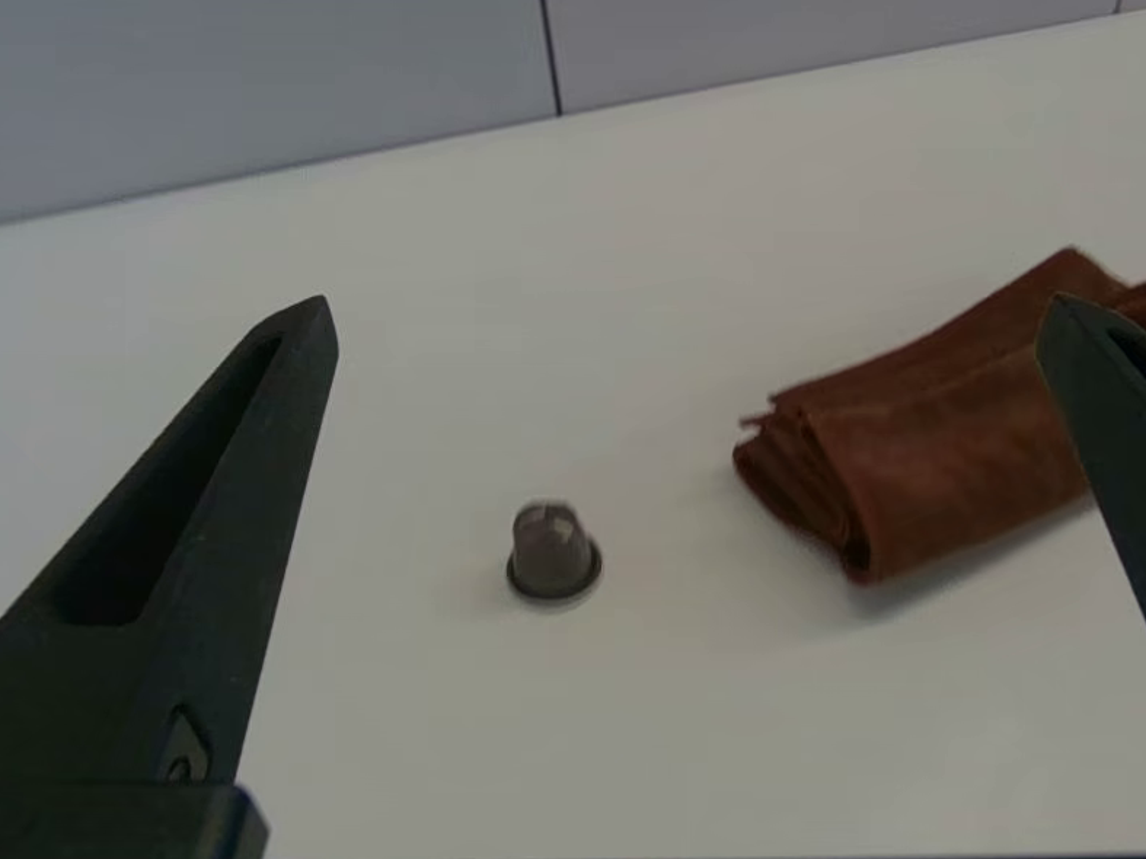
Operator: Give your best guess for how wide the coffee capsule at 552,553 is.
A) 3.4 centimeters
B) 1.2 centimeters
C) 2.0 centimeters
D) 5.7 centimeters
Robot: A)
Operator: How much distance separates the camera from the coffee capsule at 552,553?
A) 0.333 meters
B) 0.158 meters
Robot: A)
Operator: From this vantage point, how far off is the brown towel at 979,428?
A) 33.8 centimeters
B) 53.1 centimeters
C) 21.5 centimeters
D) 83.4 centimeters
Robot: A)
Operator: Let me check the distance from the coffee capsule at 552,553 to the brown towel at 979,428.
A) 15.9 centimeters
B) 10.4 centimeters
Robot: A)
